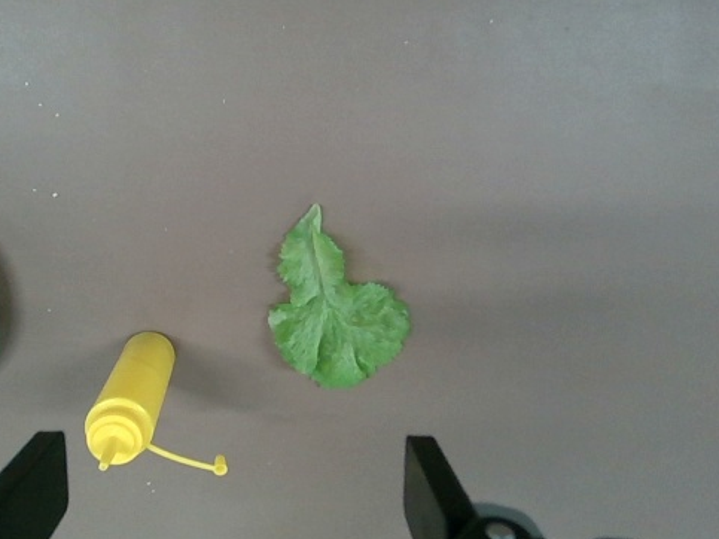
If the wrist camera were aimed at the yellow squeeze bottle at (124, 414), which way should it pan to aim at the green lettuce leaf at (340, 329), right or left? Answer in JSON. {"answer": "right"}
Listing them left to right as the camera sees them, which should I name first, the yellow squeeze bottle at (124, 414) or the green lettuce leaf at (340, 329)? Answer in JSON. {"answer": "the yellow squeeze bottle"}
